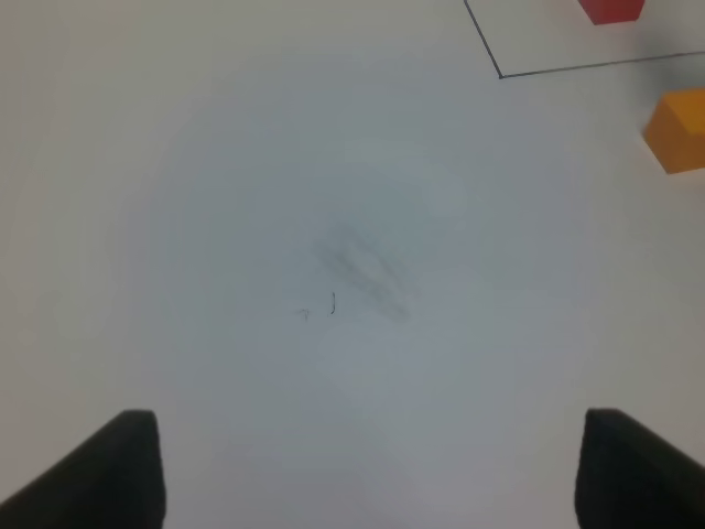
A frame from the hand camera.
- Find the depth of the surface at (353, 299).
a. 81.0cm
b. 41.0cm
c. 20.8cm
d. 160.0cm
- b
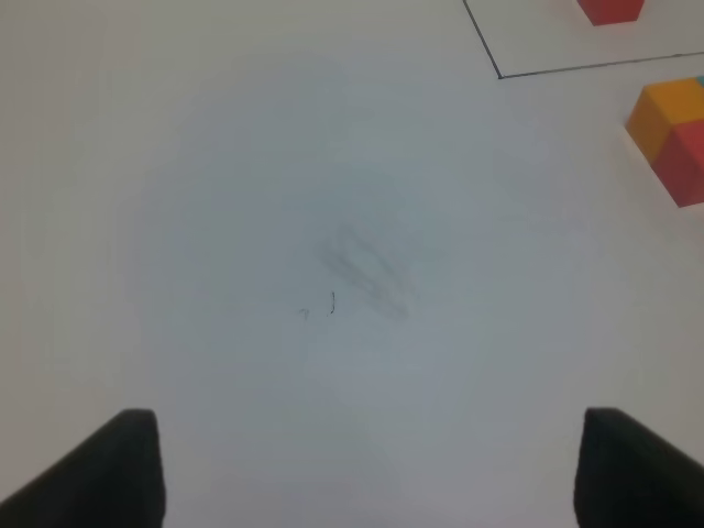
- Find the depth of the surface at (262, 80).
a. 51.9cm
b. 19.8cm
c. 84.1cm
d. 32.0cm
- a
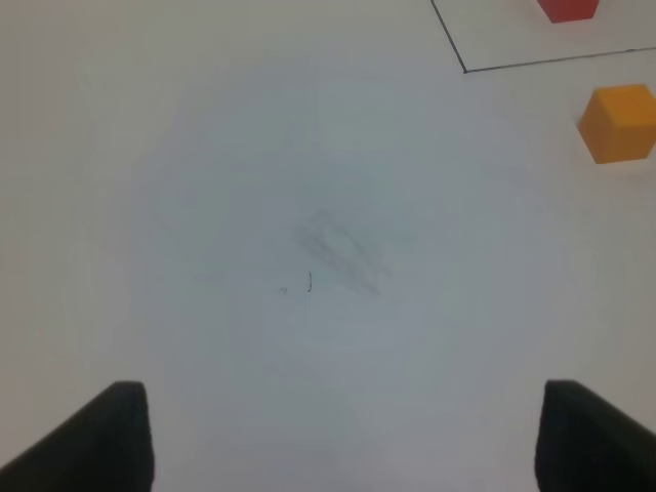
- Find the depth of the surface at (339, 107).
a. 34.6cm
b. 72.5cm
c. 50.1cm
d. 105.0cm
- c
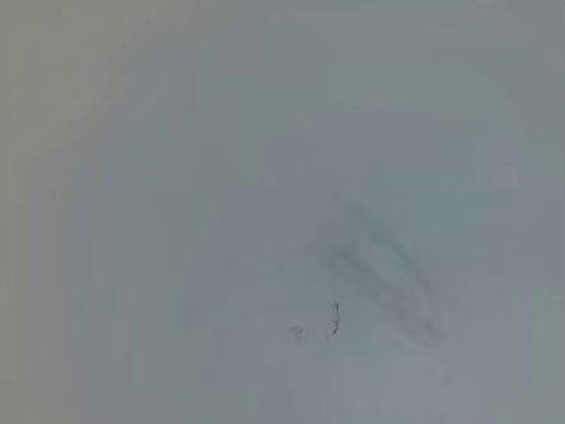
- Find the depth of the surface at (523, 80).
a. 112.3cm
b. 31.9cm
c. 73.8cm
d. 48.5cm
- d
